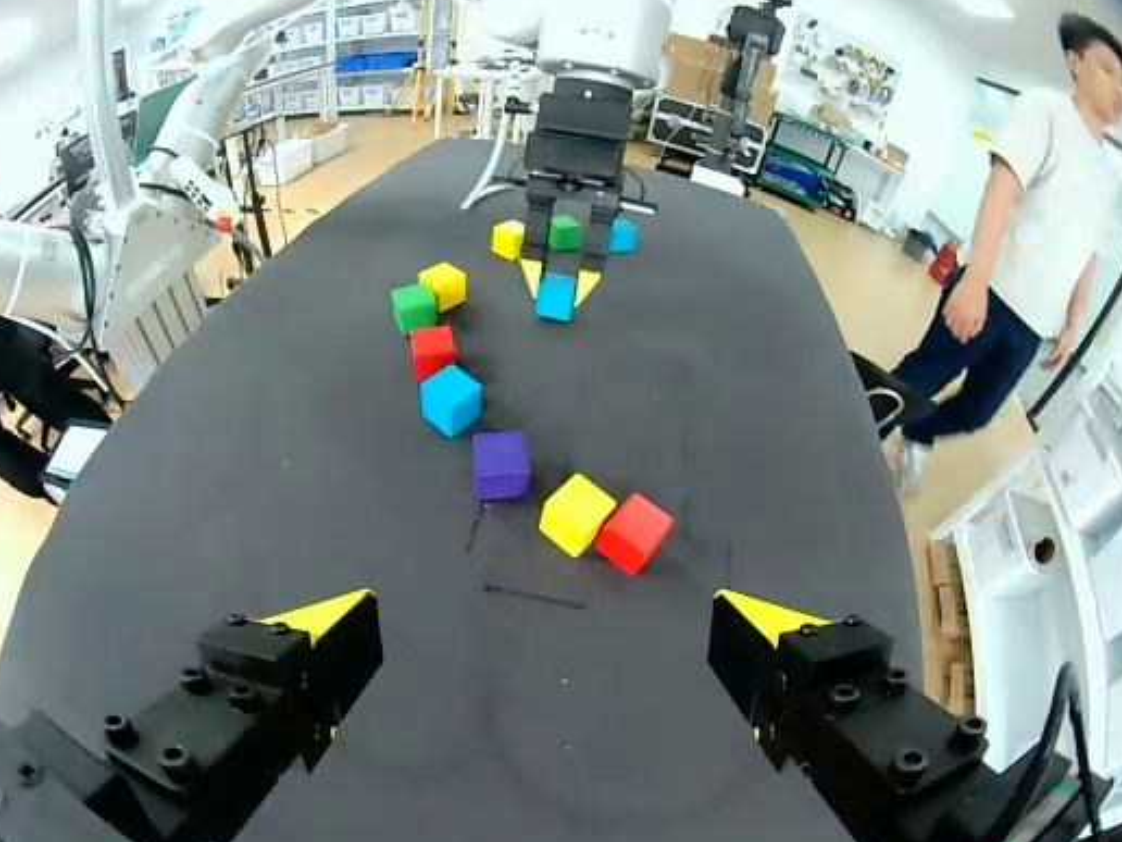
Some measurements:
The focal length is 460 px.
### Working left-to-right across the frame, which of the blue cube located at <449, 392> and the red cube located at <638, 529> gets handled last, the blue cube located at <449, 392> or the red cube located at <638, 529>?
the red cube

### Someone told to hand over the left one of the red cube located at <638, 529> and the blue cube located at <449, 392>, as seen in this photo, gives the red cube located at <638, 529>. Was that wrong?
yes

